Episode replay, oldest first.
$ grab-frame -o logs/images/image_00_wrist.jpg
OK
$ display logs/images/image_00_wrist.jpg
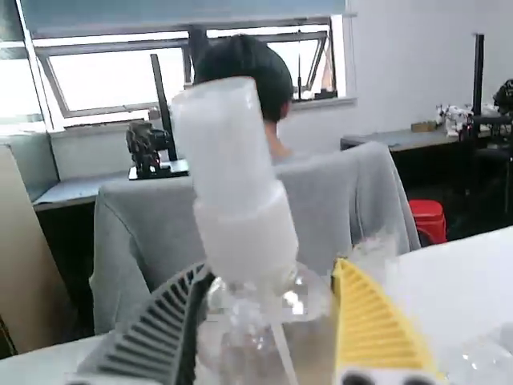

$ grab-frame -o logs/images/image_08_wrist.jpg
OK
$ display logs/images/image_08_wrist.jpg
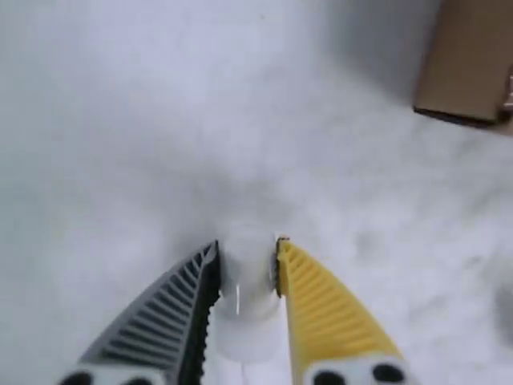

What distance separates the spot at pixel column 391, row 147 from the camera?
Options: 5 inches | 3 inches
5 inches
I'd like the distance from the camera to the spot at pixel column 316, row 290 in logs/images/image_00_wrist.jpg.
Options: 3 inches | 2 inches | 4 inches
4 inches
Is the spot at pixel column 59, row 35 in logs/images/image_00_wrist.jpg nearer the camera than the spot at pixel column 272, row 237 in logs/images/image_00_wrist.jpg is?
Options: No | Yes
No
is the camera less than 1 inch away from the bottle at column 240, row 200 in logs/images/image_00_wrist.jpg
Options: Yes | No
No
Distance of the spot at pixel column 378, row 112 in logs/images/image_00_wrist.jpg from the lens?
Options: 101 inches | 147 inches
101 inches
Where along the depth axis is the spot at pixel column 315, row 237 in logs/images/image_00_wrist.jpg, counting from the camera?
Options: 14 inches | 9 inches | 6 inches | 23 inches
23 inches
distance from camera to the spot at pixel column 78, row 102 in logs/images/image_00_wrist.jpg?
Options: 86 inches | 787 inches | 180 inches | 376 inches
86 inches
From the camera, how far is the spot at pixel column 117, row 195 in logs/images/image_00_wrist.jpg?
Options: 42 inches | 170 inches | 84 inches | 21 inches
21 inches
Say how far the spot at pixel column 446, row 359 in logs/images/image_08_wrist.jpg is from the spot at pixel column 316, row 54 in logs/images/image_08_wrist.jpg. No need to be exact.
6 inches.
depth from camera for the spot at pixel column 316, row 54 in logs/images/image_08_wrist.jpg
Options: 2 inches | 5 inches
5 inches
